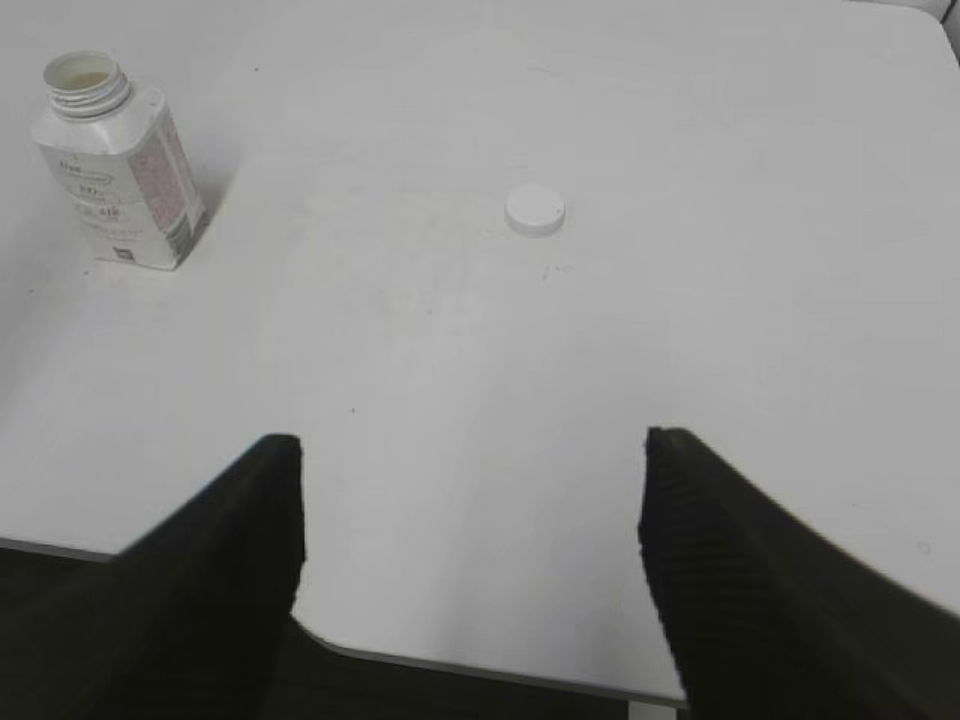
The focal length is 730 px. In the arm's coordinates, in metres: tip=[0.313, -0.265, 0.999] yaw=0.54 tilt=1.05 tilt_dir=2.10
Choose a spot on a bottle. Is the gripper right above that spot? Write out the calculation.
Bottle: at (108, 141)
Going straight down, the gripper lands at: (456, 719)
Error right in the picture ≈ -0.180 m
Error up in the picture ≈ 0.255 m
Picture right, in the arm's axes = (cos(yaw), sin(yaw)) = (cos(0.54), sin(0.54)) = (0.858, 0.514)
Picture up, in the arm's axes = (-sin(yaw), cos(yaw)) = (-0.514, 0.858)
Move = error right × picture right + error up × picture up = -0.180 × (0.858, 0.514) + 0.255 × (-0.514, 0.858) = (-0.286, 0.126) m
New position = tip + move = (0.313, -0.265) + (-0.286, 0.126) = (0.027, -0.139) m
Distance to move = √((-0.286)² + 0.126²) = 0.313 m
Lined up (within 0.02 m)? 0.313 ≥ 0.02, so no
